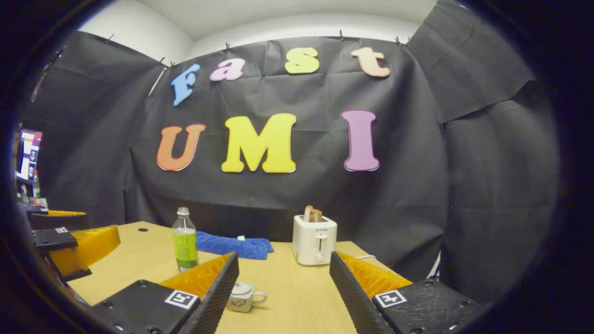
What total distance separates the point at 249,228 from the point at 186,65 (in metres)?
1.588

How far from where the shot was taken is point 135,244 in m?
0.465

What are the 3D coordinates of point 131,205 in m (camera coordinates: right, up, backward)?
(-1.111, -0.254, -0.877)

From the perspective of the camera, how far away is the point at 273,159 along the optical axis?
2.863ft

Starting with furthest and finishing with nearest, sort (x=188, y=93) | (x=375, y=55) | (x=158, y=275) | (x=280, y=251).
(x=188, y=93) > (x=375, y=55) > (x=280, y=251) > (x=158, y=275)

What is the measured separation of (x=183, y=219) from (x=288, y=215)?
53.0 centimetres

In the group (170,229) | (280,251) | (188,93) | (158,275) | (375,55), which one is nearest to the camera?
(158,275)

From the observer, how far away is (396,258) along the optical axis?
695mm

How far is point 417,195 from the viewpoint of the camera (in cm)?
73.3

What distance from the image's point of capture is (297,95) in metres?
0.952

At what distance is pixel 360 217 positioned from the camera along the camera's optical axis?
798 millimetres

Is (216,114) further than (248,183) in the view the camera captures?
Yes

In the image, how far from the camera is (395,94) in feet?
2.751

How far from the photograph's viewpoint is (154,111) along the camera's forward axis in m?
1.085

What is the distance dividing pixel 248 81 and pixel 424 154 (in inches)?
41.87

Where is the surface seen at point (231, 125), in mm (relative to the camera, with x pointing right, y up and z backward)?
(-343, 259, -948)

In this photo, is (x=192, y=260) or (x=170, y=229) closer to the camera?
(x=192, y=260)

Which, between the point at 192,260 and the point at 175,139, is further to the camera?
the point at 175,139

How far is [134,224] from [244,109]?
1000 mm

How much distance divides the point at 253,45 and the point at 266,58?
0.278 meters

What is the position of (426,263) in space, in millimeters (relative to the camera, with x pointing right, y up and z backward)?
(659, -505, -643)

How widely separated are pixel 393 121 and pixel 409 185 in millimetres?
356

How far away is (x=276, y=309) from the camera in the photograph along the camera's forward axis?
27.9 cm
